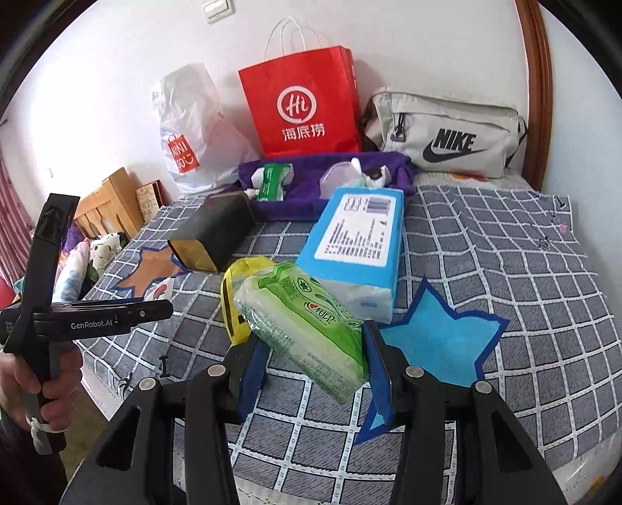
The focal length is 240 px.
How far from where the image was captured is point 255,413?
172 millimetres

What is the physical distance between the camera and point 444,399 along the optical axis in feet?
0.19

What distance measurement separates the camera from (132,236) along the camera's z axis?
89.3 cm

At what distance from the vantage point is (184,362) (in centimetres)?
21.6

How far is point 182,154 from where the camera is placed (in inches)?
17.95

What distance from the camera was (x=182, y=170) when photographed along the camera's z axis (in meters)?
0.50

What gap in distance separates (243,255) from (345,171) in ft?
0.73

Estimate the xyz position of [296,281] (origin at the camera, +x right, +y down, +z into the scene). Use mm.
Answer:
(-9, 8, 114)

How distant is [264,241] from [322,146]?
0.28 metres

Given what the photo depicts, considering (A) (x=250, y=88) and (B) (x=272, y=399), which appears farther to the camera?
(A) (x=250, y=88)

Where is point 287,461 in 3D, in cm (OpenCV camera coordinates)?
(-2.2, 15.0, 13.7)

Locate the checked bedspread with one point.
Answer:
[525, 272]

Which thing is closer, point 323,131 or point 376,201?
point 376,201

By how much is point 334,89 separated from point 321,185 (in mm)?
210

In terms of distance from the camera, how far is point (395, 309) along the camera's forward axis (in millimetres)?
224

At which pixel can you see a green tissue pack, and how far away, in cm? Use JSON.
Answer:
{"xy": [307, 323], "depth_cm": 9.8}

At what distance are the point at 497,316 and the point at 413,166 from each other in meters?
0.36

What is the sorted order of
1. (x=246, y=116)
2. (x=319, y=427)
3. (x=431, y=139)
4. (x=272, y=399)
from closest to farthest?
(x=319, y=427), (x=272, y=399), (x=431, y=139), (x=246, y=116)

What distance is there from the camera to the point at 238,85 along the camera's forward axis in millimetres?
493
